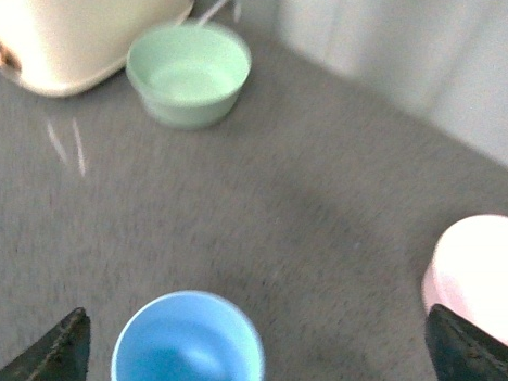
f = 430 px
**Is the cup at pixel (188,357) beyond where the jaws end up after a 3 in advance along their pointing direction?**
yes

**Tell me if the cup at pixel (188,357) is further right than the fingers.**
no

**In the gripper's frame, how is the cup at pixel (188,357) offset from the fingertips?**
1.3 in to the left, 7.5 in down and 6.3 in forward

